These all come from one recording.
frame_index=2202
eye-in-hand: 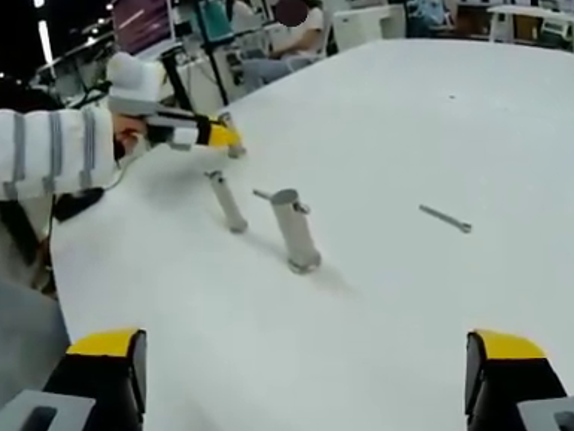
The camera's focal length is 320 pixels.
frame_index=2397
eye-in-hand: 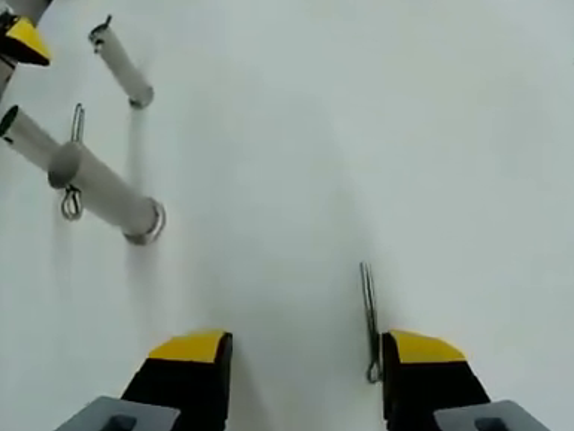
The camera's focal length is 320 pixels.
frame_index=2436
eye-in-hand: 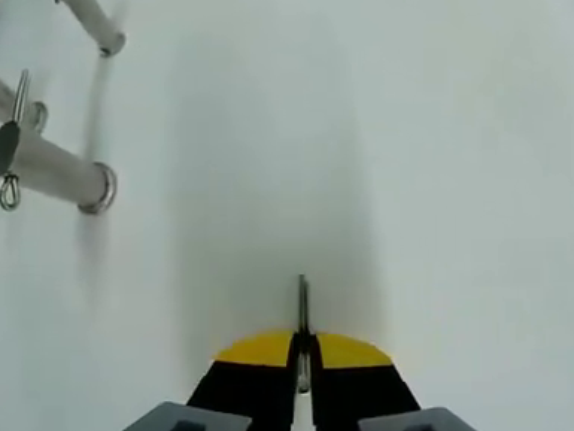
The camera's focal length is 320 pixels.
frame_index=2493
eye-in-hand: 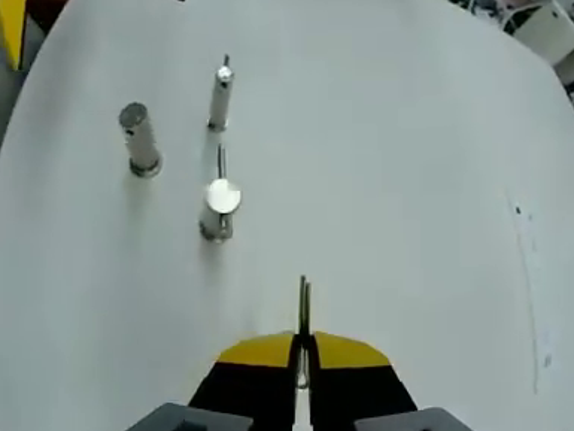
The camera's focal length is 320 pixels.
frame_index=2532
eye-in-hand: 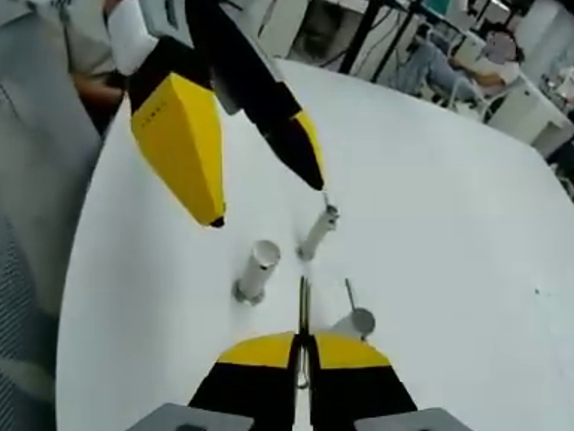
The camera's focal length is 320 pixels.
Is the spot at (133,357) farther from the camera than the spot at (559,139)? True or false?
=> False.
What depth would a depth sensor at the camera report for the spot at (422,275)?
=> The depth is 12.6 inches.
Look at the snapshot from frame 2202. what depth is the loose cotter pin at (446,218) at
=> It's about 9.5 inches away.
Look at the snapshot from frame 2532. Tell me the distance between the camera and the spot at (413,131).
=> Maybe 20.5 inches.
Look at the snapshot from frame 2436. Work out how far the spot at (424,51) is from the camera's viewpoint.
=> I'd estimate 5.6 inches.
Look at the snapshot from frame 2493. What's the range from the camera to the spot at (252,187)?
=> Its depth is about 9.9 inches.
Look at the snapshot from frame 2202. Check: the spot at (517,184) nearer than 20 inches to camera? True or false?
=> True.
